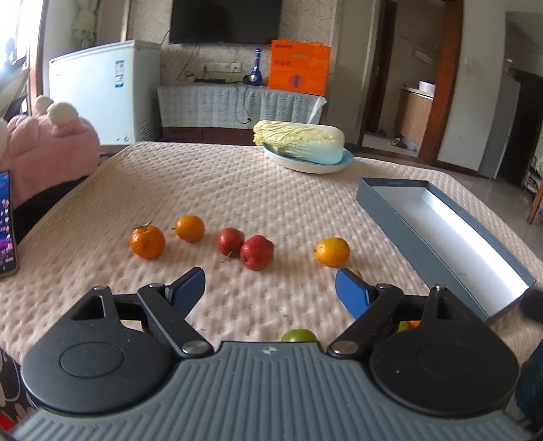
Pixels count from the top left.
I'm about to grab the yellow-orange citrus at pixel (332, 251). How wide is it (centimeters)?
I'd say 4.0 cm.
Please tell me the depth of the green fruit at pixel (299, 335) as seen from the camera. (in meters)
Close to 0.172 m.
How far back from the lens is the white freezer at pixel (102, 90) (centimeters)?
130.6 cm.
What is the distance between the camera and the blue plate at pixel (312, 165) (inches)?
18.2 in.
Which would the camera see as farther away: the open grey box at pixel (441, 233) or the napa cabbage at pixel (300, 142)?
the napa cabbage
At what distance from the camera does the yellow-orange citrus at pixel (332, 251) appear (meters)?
0.262 m from the camera.
